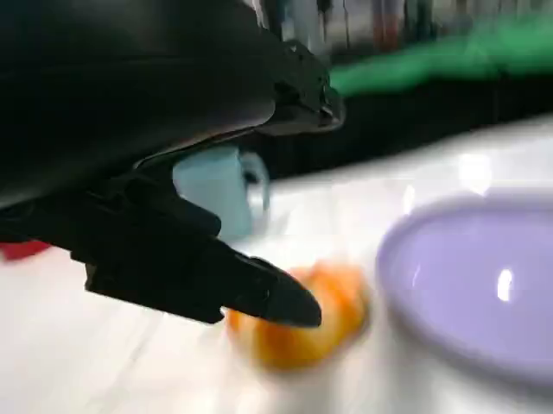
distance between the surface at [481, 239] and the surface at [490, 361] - 5 inches
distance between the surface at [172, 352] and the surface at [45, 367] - 5 inches
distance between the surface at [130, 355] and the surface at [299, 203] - 11 inches
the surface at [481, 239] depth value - 11 inches
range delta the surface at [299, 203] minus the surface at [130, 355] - 8 inches
